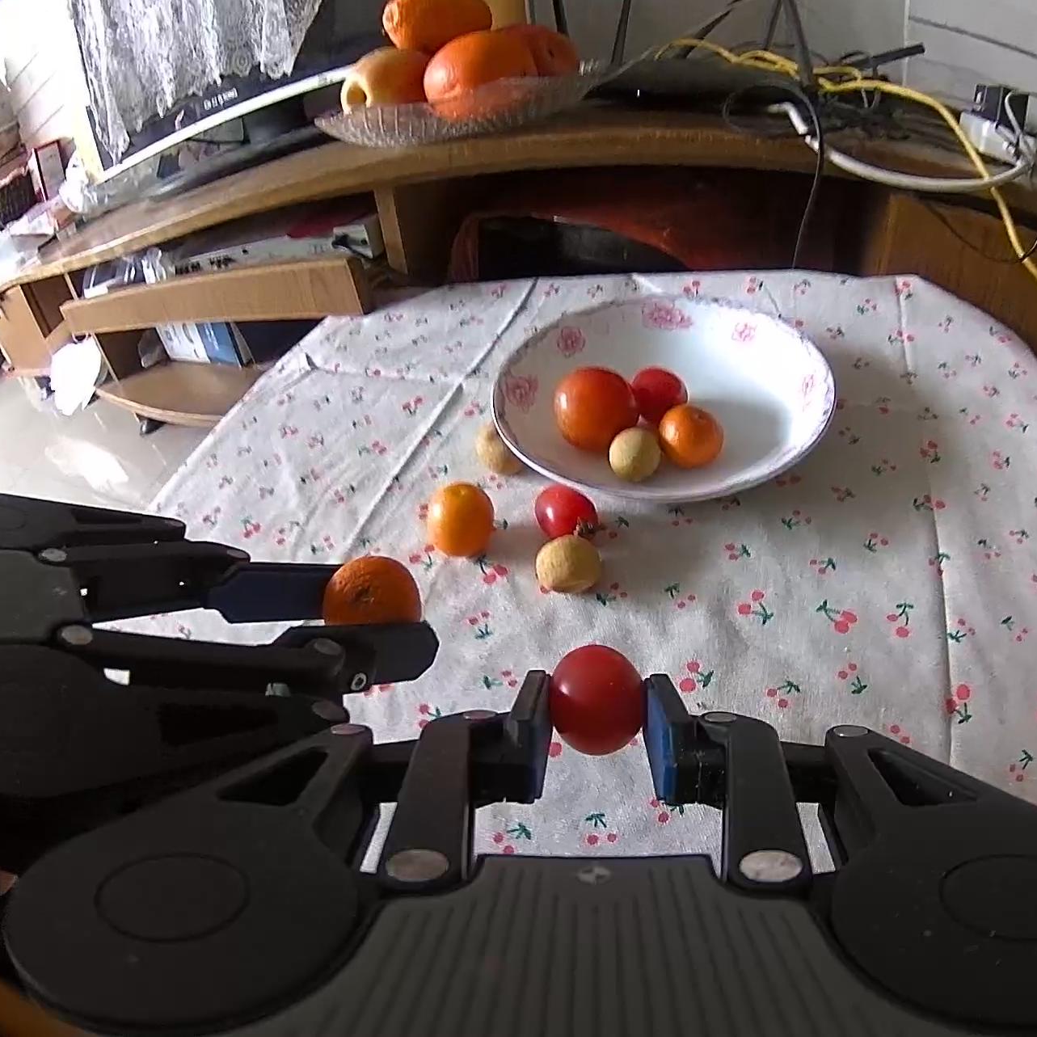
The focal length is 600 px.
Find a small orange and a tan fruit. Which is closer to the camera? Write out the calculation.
Small orange: at (689, 432), depth ~ 28.5 cm
Tan fruit: at (568, 564), depth ~ 25.3 cm
Comparison: 25.3 < 28.5
Closer: tan fruit
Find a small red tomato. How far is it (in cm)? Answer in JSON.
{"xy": [658, 389], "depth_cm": 30.7}
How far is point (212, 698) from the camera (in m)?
0.095
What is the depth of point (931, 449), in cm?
29.9
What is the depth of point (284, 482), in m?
0.339
